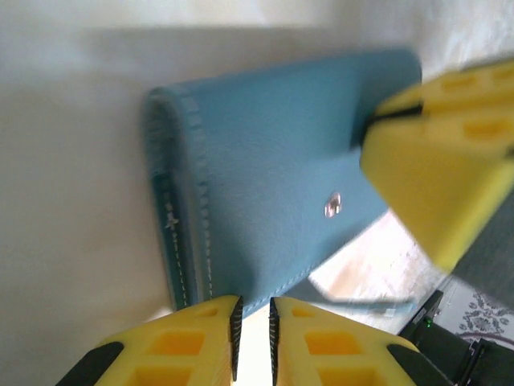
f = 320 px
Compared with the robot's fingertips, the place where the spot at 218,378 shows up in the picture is lower.
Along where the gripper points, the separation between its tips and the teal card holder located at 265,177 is 0.7 centimeters.
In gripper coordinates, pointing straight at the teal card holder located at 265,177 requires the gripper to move up.
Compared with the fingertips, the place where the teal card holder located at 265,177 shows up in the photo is higher.
